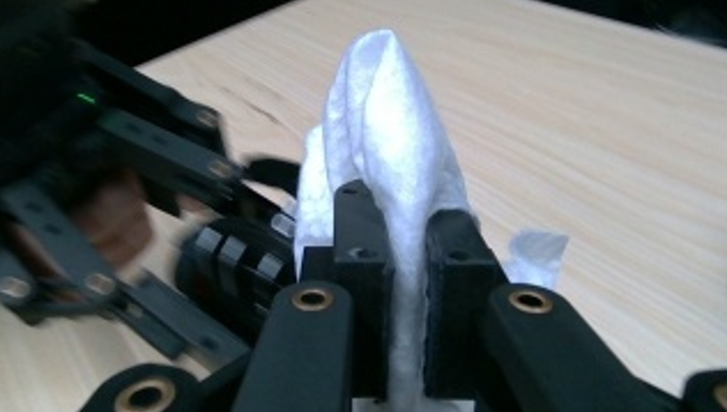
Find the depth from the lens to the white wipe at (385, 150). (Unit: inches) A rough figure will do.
~4 inches
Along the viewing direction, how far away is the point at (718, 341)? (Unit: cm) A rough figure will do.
~25 centimeters
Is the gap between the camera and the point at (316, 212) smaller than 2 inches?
no
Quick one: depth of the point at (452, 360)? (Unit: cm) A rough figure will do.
~8 centimeters
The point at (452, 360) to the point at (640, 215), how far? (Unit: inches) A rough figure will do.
~11 inches
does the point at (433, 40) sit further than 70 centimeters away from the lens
no
